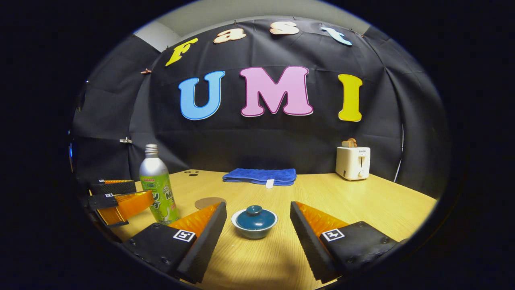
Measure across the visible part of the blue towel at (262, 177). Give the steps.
Actual span ≈ 35.1 cm
Opposite edges: (223, 177), (296, 177)
Span in the image = 296 − 223 = 73 px
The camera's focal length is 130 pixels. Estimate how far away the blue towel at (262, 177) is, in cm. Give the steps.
Distance from the camera = focal length × actual span ÷ span in the image = 130 × 35.1 ÷ 73 = 62.5 cm
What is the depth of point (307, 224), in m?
0.09
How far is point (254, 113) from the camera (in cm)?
64.1
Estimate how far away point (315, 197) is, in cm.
36.1
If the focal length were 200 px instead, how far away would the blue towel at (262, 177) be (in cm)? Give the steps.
Distance from the camera = focal length × actual span ÷ span in the image = 200 × 35.1 ÷ 73 = 96.2 cm
